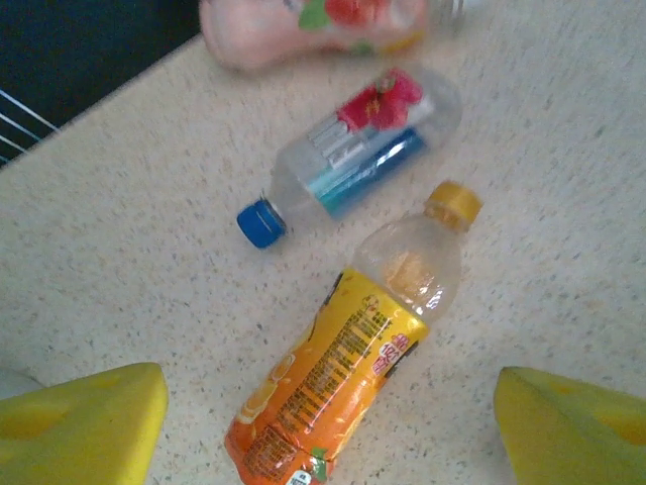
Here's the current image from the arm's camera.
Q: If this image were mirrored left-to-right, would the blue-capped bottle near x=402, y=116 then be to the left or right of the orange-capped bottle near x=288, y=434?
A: left
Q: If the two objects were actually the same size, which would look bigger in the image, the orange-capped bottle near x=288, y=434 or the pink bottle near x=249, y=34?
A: the orange-capped bottle
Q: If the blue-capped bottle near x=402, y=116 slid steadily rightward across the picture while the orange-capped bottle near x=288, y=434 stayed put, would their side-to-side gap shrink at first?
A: no
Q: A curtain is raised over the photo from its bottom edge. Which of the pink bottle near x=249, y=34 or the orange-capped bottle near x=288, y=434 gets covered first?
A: the orange-capped bottle
